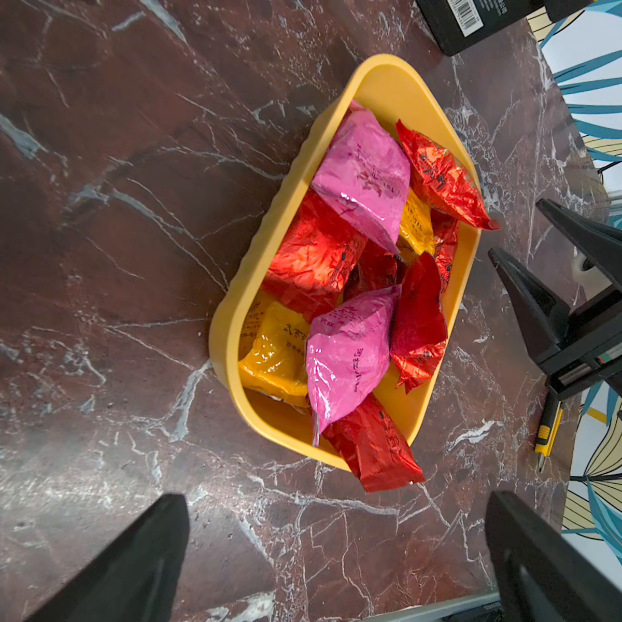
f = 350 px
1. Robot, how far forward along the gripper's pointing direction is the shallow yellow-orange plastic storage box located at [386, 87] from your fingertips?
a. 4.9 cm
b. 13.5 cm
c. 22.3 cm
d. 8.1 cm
c. 22.3 cm
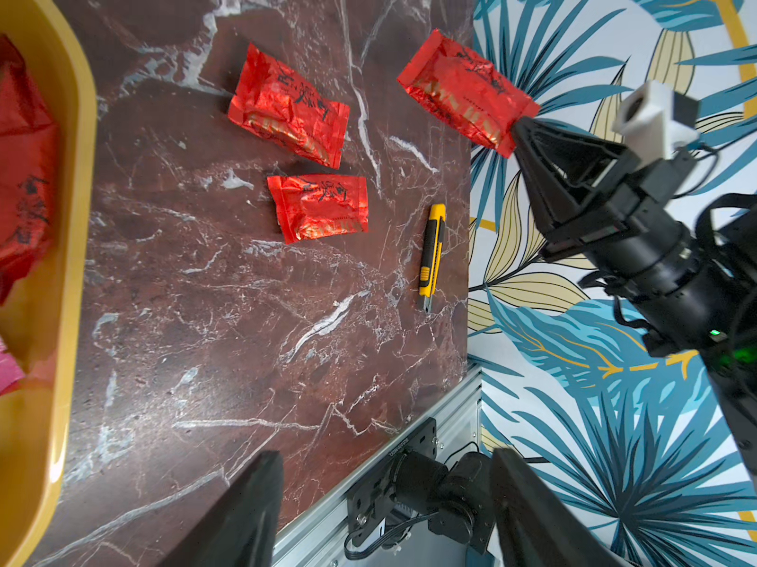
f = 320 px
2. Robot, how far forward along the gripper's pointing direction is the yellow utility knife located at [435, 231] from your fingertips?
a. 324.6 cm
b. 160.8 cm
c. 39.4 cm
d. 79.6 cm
c. 39.4 cm
